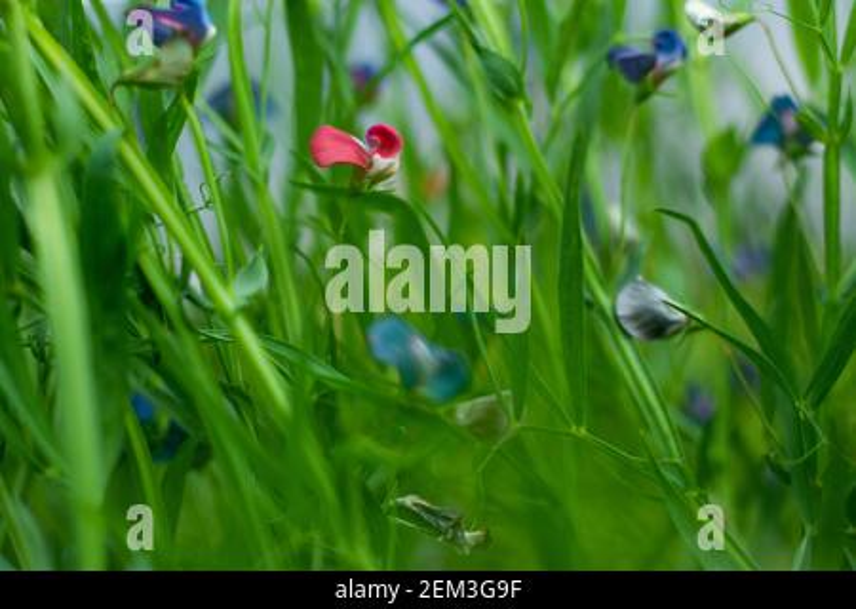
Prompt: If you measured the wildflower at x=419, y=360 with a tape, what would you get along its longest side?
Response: 0.7 in

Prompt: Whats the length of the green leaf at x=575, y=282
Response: 1.9 in

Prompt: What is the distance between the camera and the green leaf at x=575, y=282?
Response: 15.2 in

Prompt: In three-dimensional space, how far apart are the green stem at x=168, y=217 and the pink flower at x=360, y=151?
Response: 1.8 in

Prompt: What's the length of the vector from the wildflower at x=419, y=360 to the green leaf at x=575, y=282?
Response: 1.7 in

